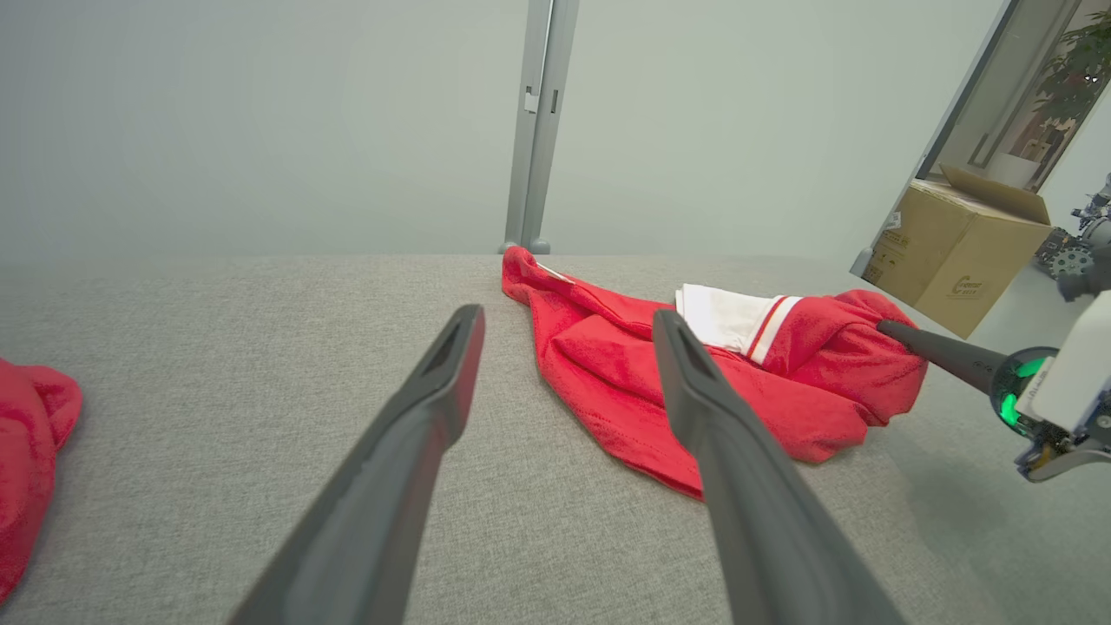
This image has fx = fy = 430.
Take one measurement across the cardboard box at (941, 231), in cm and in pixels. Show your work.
Actual size ≈ 33.6 cm
Endpoints: (898, 205), (1014, 275)
Size in the image = √((1014 - 898)² + (275 - 205)²) = 135 px
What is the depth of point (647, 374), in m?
0.27
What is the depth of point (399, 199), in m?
0.62
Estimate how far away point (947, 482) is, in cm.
26.7
